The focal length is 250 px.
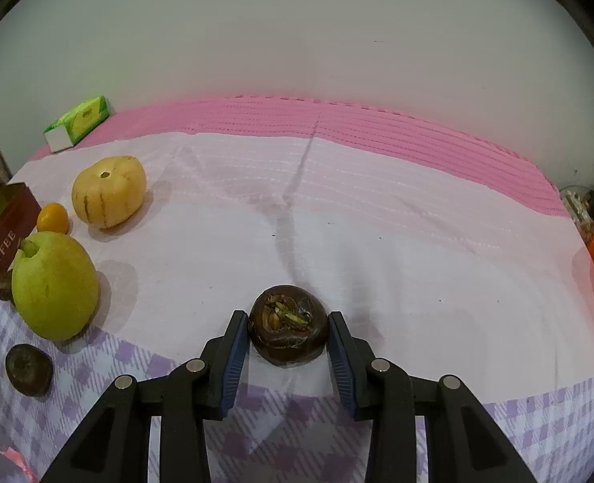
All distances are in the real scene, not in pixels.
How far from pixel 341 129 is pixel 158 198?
22.3 cm

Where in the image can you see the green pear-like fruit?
[53, 284]

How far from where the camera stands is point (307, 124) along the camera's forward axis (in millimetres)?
288

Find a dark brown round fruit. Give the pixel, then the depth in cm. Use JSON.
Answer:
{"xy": [284, 340], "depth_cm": 9.8}

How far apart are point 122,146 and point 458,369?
1.397 ft

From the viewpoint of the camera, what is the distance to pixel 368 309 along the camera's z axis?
0.131 meters

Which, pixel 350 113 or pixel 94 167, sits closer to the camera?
pixel 94 167

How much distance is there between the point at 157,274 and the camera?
138mm

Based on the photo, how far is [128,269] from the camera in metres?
0.139

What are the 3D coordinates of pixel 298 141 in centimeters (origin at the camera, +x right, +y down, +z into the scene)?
(0.2, -10.8, 25.2)

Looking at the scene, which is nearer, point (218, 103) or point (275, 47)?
point (275, 47)

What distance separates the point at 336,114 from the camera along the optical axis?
1.036 ft

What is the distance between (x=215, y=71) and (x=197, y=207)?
0.308m

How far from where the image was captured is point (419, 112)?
33.2 cm

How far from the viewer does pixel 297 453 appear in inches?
3.12

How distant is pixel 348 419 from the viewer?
9.1cm

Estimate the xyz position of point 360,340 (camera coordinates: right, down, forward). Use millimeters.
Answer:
(26, 40, 93)

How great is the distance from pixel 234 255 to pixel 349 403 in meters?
0.110

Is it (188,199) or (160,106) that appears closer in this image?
(188,199)
